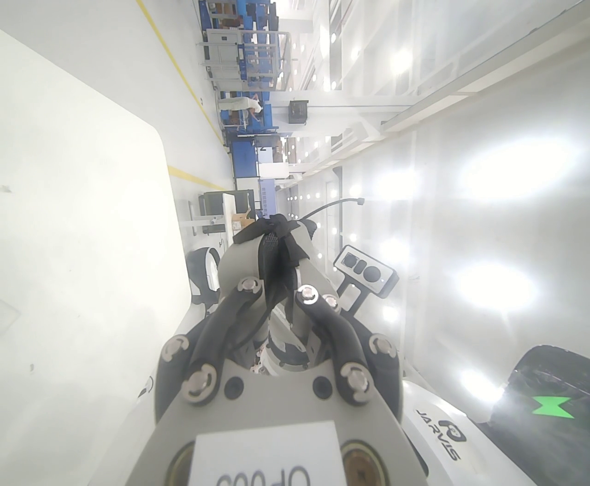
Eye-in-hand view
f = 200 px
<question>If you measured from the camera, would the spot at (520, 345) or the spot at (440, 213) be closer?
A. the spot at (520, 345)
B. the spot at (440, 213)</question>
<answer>A.</answer>
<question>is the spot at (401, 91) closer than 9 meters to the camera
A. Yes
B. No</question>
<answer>A.</answer>
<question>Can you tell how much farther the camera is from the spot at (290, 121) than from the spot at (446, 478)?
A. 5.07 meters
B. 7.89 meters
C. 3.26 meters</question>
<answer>A.</answer>
